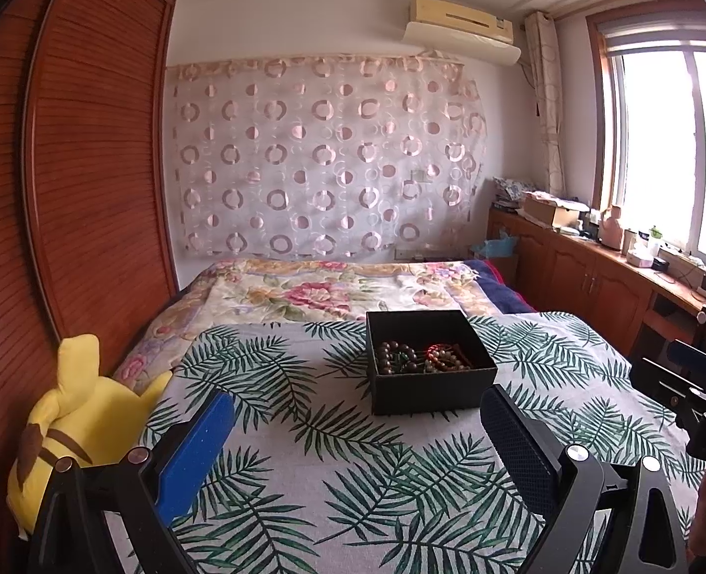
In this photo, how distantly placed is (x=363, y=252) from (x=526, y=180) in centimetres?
149.8

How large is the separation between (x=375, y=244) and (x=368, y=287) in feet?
3.258

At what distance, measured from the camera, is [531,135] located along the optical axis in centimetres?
198.9

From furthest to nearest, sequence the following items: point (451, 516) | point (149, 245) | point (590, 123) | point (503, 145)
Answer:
1. point (503, 145)
2. point (590, 123)
3. point (149, 245)
4. point (451, 516)

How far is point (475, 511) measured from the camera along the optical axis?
190 mm

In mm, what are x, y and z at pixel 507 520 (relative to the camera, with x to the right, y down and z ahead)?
(128, 192, 175)

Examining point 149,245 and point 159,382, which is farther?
point 149,245

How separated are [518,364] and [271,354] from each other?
0.344 metres

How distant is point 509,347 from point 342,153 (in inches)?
75.09

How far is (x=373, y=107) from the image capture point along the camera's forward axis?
1877mm

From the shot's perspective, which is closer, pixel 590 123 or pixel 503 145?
pixel 590 123

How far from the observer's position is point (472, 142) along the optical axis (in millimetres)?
2006

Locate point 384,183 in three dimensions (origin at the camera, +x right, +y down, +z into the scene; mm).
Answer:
(225, -743, 2102)

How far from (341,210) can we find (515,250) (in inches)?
49.24

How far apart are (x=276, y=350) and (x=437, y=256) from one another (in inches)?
80.85

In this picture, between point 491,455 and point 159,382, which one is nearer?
point 491,455

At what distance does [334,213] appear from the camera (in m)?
2.151

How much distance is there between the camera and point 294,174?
2.014 meters

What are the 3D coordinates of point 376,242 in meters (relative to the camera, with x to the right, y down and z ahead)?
(0.177, -0.330, 2.265)

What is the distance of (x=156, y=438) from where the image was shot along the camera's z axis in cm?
24.9

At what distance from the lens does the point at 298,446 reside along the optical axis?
265 millimetres

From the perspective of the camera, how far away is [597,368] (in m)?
0.342

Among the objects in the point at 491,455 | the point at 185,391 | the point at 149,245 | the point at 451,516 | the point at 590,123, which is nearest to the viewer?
the point at 451,516
